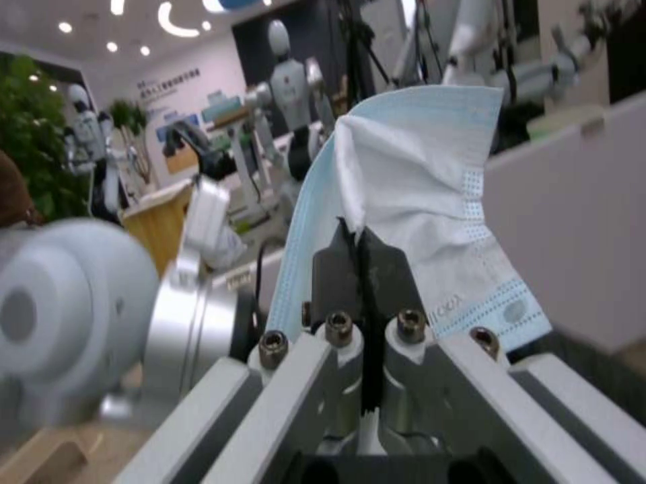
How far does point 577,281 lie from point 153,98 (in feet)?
20.921

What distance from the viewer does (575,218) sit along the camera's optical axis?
0.634 metres

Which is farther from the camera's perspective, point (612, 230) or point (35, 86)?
point (35, 86)

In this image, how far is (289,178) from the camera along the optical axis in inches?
89.24

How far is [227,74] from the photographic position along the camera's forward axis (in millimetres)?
5643

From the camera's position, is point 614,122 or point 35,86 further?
point 35,86

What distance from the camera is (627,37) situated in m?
1.022

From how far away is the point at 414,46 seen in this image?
1228mm

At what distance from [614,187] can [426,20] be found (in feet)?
2.409

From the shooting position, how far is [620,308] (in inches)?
26.96

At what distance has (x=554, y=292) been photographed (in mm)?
663

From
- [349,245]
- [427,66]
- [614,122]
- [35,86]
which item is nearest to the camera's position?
[349,245]

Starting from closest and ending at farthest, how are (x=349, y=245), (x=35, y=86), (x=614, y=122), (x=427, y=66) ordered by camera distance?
(x=349, y=245), (x=614, y=122), (x=427, y=66), (x=35, y=86)

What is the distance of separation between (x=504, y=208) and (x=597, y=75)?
0.853 m

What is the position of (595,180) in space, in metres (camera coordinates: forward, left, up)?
(0.621, -0.518, 0.091)

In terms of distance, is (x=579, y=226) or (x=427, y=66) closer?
(x=579, y=226)

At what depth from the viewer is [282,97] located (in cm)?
226.9

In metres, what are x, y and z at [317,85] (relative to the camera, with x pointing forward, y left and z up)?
(2.163, 0.040, 0.783)

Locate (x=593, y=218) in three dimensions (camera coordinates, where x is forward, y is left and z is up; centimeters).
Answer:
(63.7, -52.9, 3.7)

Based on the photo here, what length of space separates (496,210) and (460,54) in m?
0.478

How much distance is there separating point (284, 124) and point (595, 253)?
2066 millimetres

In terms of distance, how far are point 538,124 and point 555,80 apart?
25.6 centimetres

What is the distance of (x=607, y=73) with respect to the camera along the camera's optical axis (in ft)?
3.590
